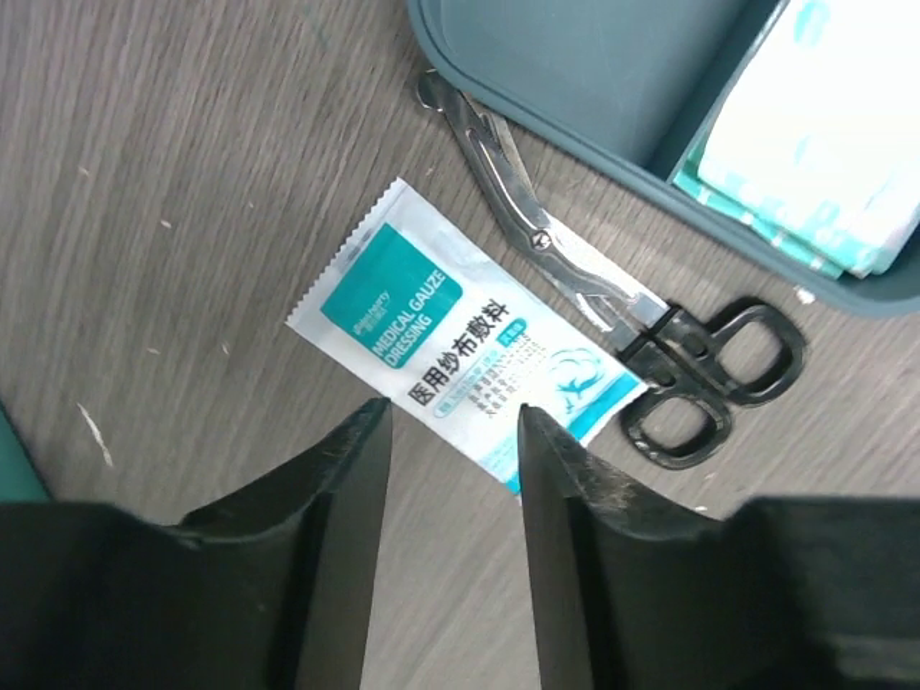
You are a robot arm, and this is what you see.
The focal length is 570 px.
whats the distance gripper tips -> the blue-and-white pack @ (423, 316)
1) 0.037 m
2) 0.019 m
1
